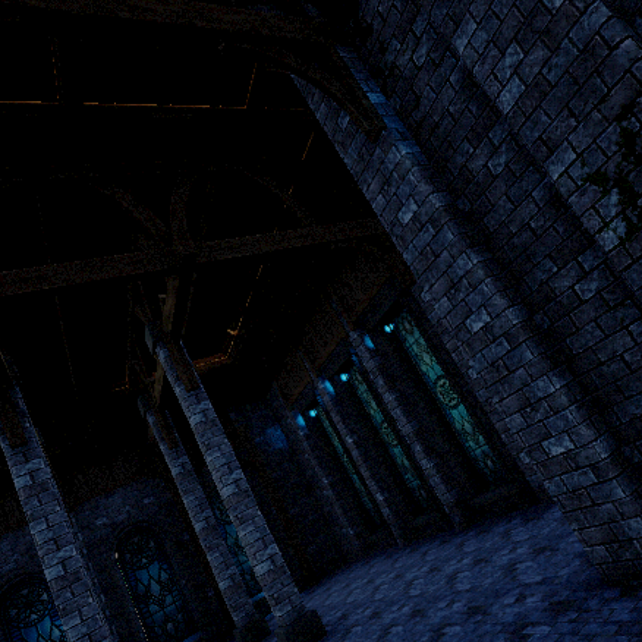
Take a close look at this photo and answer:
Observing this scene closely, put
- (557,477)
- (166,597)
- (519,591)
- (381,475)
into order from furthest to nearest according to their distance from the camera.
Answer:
(166,597) > (381,475) > (519,591) > (557,477)

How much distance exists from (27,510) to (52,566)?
3.39 feet

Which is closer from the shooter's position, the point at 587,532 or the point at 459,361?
the point at 587,532

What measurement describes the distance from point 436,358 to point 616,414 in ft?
20.7

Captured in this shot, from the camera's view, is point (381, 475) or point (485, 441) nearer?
point (485, 441)

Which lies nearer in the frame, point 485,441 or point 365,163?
point 365,163

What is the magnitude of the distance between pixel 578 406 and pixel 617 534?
125cm

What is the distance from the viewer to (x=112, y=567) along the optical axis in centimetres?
1423

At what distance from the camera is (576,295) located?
13.6 ft

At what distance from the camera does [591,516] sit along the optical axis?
13.6 ft

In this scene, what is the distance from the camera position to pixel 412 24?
201 inches

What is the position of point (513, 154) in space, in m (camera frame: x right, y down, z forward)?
(1.85, -1.54, 4.42)

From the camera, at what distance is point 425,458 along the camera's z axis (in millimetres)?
11229

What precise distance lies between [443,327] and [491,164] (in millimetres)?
5449

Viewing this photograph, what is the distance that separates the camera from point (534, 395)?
4.42m

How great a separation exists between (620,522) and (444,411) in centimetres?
713

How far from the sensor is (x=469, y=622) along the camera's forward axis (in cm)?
520

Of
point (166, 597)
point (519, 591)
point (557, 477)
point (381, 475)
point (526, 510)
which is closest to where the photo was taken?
point (557, 477)

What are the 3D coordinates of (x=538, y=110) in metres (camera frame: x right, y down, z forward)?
(1.81, -1.70, 3.84)

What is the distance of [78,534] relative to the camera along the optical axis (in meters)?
14.6

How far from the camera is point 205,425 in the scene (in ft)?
32.4

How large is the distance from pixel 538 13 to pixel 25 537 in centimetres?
1717

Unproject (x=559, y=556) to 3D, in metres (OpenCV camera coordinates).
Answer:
(3.16, 3.12, 5.60)
